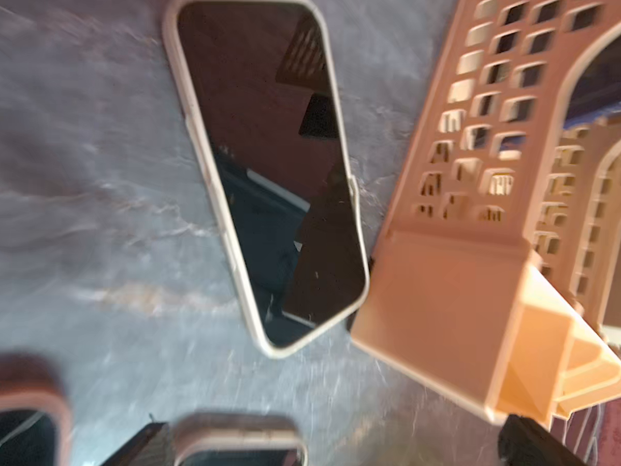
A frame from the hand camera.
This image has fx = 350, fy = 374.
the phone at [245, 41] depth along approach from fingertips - 11.1 cm
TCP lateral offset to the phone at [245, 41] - left by 4.2 cm
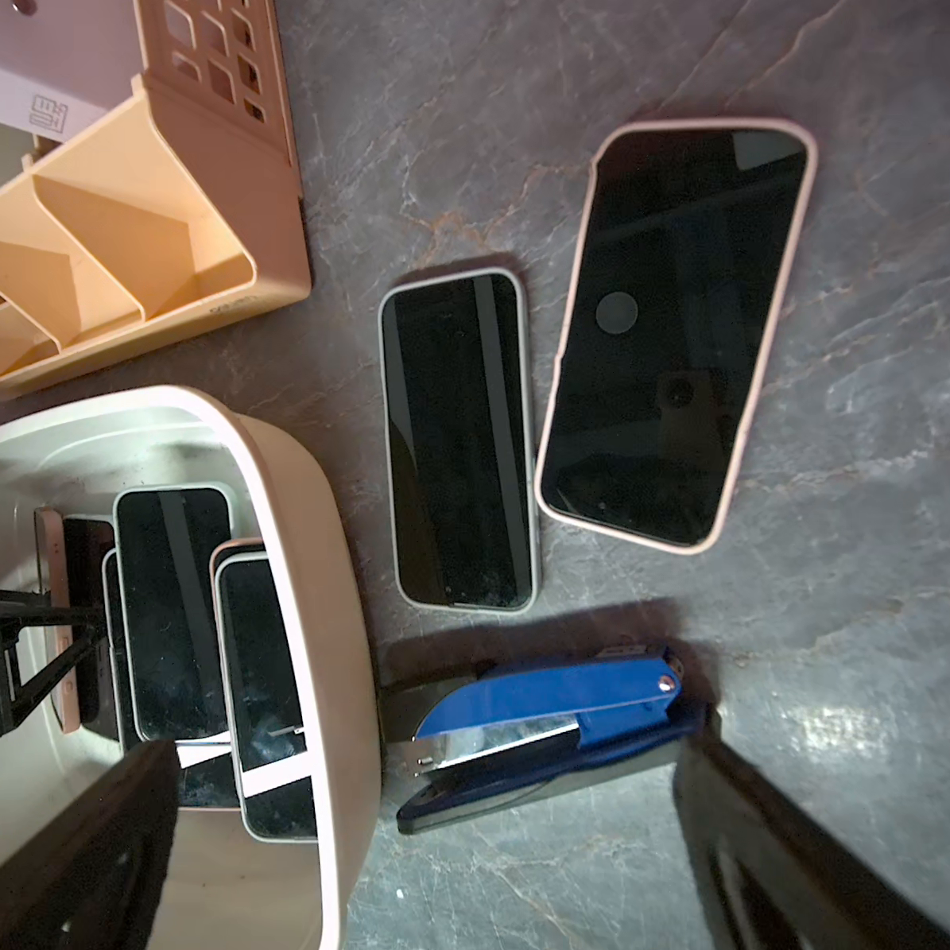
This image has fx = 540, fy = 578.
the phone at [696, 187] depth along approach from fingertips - 16.9 cm
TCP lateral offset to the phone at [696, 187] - right by 10.5 cm
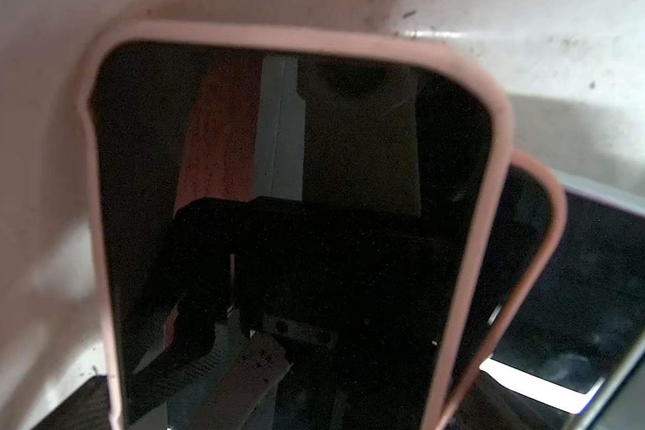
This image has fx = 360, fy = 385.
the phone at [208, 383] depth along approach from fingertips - 0.7 cm
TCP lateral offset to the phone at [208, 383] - left by 2.4 cm
